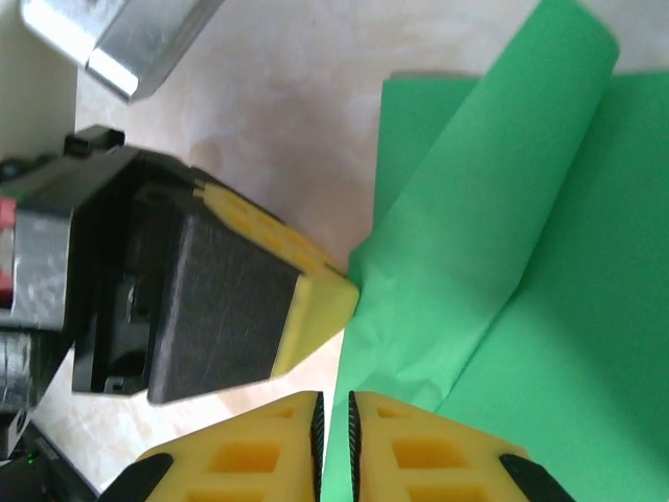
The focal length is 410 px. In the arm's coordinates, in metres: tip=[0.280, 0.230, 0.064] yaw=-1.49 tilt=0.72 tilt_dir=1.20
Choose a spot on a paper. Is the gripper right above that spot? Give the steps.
Paper: at (473, 172)
Spot straight below the gripper: (433, 345)
Gap right in the picture ~ 0.010 m
Gap up in the picture ~ 0.054 m
Picture right, in the arm's axes = (cos(yaw), sin(yaw)) = (cos(-1.49), sin(-1.49)) = (0.081, -0.997)
Picture up, in the arm's axes = (-sin(yaw), cos(yaw)) = (0.997, 0.081)
Move = gap right * picture right + gap up * picture up = 0.010 * (0.081, -0.997) + 0.054 * (0.997, 0.081) = (0.055, -0.006) m
Target = tip + move = (0.280, 0.230) + (0.055, -0.006) = (0.335, 0.224) m
Distance to move = sqrt(0.055**2 + (-0.006)**2) = 0.055 m
Lined up (within 0.02 m)? 0.055 >= 0.02, so no
